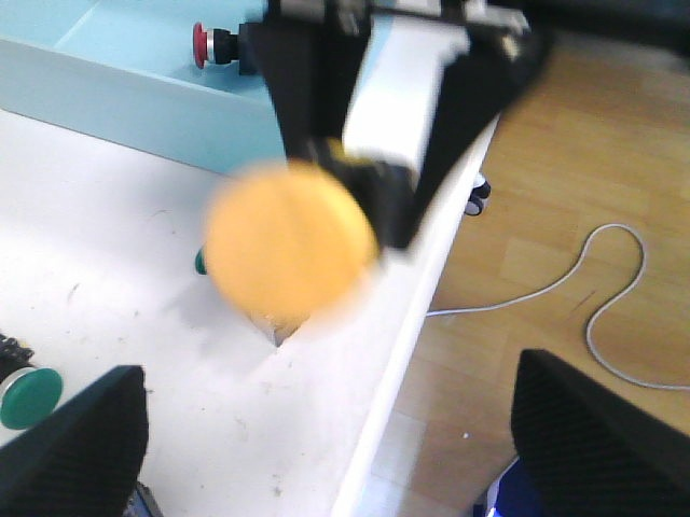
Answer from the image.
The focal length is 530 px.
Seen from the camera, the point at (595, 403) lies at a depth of 7.8 cm.
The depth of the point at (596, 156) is 141.8 cm.
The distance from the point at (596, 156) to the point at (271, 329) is 133.7 cm.
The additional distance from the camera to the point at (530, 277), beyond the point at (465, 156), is 108.4 cm.
